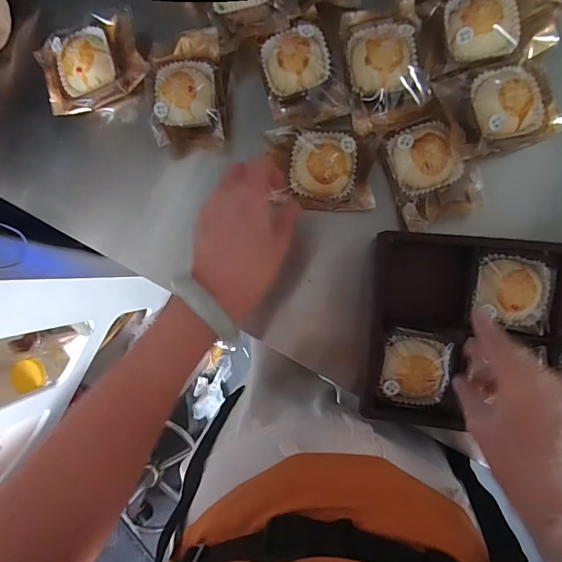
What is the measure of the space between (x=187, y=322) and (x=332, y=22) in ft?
1.18

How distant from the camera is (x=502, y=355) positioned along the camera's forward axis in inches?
11.32

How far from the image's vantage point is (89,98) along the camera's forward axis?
45.9cm

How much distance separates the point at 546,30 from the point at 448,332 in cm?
30.4

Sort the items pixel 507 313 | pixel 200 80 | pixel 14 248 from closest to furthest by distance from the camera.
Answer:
pixel 507 313 < pixel 200 80 < pixel 14 248

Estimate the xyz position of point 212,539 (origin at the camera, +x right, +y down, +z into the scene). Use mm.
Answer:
(-51, 194, 302)

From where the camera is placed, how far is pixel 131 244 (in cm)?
93.1

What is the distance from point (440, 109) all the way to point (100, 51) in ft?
1.19

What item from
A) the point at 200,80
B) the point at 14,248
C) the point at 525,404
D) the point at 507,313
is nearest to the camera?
the point at 525,404

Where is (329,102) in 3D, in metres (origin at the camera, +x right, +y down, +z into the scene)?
(0.050, -0.184, 0.418)

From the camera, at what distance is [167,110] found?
1.404 ft

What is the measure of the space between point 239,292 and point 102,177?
0.70m

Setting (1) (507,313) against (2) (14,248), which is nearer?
(1) (507,313)

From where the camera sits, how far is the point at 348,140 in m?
0.40

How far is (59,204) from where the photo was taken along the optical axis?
78.3cm

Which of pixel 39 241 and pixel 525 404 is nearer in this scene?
pixel 525 404

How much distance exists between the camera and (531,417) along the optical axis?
0.26 metres

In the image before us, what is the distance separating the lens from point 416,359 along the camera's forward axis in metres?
0.39

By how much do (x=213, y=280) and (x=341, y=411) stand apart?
0.23 m

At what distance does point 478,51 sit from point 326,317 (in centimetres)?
46.1

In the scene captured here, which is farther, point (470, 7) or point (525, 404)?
point (470, 7)

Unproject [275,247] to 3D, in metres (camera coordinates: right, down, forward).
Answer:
(-0.004, -0.025, 0.297)

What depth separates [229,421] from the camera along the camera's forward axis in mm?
458
